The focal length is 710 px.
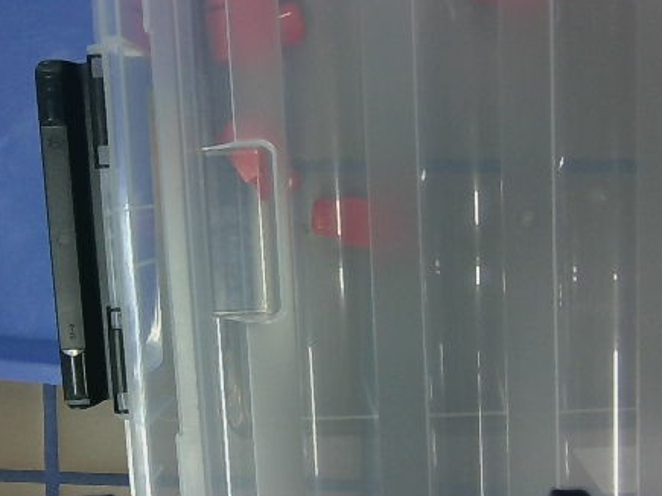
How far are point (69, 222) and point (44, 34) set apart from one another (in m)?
0.203

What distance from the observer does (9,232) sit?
1.608 feet

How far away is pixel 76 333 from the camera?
34.9 cm

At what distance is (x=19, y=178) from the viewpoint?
1.596ft

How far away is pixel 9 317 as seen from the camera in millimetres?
497

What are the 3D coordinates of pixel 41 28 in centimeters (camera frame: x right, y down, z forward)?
(-20.0, -15.3, 47.7)

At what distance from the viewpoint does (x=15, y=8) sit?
18.70 inches

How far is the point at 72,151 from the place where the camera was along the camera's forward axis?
0.340 meters

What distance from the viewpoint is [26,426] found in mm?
508

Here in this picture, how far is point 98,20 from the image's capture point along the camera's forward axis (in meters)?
0.320

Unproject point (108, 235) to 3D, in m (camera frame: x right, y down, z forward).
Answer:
(-0.107, -0.006, 0.334)

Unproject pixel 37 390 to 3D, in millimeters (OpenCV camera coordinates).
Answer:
(-216, 105, 505)

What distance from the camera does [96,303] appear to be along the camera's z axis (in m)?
0.350
